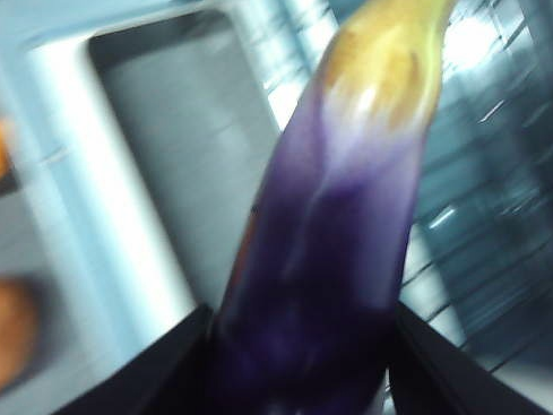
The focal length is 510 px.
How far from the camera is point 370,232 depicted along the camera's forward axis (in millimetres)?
91

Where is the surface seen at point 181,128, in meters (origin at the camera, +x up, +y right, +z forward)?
(0.047, -0.056, 0.301)

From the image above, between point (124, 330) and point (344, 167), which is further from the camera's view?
point (124, 330)

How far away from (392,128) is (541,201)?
0.271m

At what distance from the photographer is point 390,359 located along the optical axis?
0.104 m

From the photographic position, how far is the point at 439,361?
0.089 meters

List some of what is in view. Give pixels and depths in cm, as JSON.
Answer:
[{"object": "eggplant", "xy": [343, 231], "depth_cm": 8.9}]

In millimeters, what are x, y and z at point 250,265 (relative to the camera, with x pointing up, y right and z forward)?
(-10, -5, 92)

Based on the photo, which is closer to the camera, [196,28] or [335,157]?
[335,157]

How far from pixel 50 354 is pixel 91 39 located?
6.70 inches

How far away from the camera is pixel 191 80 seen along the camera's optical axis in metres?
0.306

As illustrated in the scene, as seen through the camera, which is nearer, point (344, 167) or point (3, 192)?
point (344, 167)

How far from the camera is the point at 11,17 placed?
27.5cm

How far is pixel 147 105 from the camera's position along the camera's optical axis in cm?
29.5

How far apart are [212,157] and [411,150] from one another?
8.77 inches

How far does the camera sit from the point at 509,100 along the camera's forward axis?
318mm

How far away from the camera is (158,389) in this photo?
0.084m

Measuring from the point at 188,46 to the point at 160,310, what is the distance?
0.156 meters
